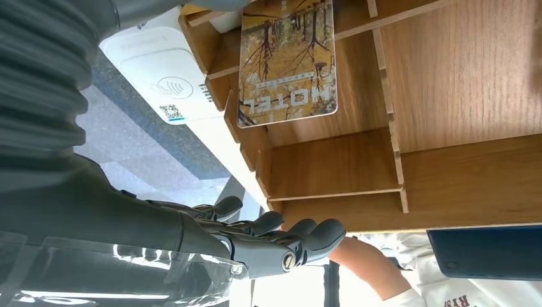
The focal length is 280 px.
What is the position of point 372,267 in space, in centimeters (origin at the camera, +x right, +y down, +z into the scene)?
(27.3, 29.4, 72.9)

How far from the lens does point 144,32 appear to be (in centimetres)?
20.6

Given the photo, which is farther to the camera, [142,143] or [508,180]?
[142,143]

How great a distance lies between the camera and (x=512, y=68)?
6.62 inches

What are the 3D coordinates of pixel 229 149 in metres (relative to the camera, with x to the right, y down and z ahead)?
(-0.055, -0.010, 0.375)

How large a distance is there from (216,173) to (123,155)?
608mm

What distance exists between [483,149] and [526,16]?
0.087 m

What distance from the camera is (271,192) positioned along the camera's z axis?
0.731 feet

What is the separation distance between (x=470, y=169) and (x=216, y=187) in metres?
1.950

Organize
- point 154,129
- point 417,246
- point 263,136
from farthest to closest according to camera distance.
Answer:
point 154,129
point 417,246
point 263,136

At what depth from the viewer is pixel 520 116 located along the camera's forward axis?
0.184 m

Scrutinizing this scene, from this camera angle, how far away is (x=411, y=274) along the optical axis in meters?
0.745

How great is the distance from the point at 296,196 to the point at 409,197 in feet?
0.271

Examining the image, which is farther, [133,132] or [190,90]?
[133,132]

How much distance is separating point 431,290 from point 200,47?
79.6cm

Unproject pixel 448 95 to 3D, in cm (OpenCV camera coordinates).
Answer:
(12.2, -4.2, 18.6)

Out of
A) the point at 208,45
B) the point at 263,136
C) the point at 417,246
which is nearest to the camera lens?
the point at 208,45

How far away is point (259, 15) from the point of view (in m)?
0.156

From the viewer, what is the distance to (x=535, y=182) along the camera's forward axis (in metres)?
0.175

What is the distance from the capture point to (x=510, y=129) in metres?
0.190

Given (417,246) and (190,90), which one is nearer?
(190,90)

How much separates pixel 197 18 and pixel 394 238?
2.720ft

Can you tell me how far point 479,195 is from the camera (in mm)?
183
